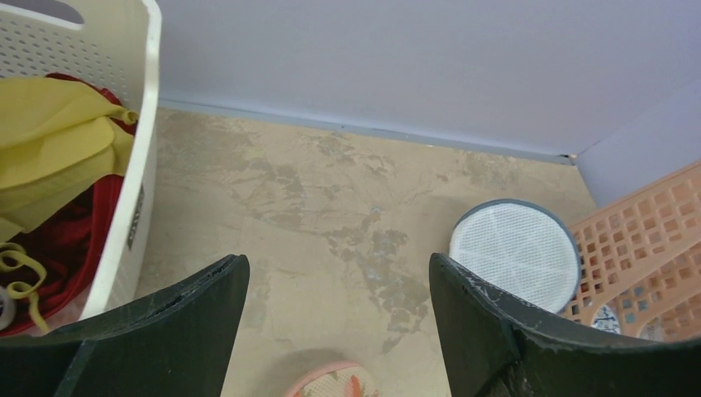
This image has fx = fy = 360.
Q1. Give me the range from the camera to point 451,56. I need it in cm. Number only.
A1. 51.2

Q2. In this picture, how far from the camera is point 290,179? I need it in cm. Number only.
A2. 50.0

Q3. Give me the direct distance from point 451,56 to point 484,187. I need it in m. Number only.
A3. 0.250

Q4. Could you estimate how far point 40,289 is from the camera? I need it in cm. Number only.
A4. 25.1

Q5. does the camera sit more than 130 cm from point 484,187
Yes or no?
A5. No

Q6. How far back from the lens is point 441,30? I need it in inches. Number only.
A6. 18.4

